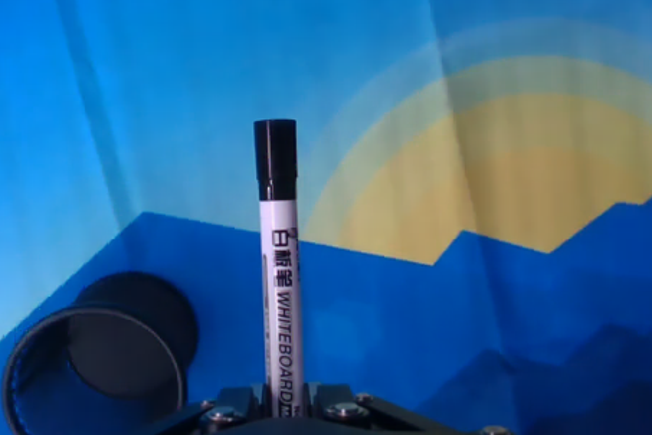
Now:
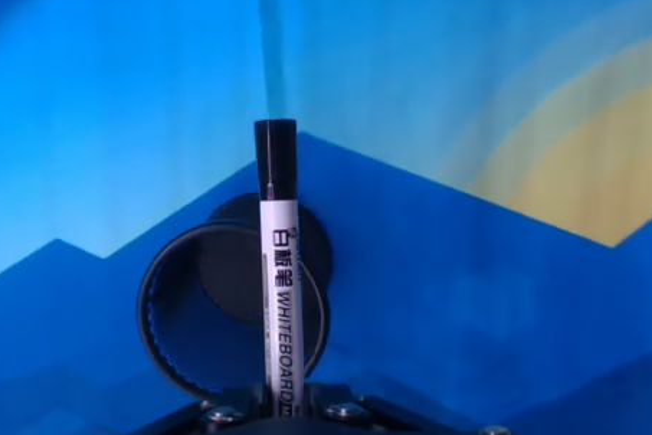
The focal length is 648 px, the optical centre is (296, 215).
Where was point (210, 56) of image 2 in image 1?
[47, 157]
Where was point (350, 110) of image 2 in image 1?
[185, 184]
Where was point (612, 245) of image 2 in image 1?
[432, 263]
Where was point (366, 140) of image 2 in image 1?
[204, 209]
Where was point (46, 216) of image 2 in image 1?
out of view
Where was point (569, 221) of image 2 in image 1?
[392, 249]
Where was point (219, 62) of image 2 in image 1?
[56, 161]
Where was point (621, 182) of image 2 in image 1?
[427, 209]
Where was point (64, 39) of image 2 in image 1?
out of view
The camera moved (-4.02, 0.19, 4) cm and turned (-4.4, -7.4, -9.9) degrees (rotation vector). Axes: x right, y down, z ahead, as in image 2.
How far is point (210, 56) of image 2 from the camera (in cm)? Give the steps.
In image 1: (47, 157)
Lens distortion: small
Without the rotation = (47, 157) rotated by (4.4, 7.4, 9.9) degrees = (154, 76)
Disparity in x = 154 - 210 = -56 px
Pixels from centre = 154 - 296 = -142 px
Depth = (focal length * move right - pixels from centre * move ahead) / disparity = (648 * (-4.02) - (-142) * 4) / (-56) = (-2604.96 - (-568)) / (-56) = -2036.96 / (-56) = 36.4 cm
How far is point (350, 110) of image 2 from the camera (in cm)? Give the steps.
In image 1: (185, 184)
Lens distortion: small
Without the rotation = (185, 184) rotated by (4.4, 7.4, 9.9) degrees = (280, 123)
Disparity in x = 280 - 350 = -70 px
Pixels from centre = 280 - 296 = -16 px
Depth = (focal length * move right - pixels from centre * move ahead) / disparity = (648 * (-4.02) - (-16) * 4) / (-70) = (-2604.96 - (-64)) / (-70) = -2540.96 / (-70) = 36.3 cm
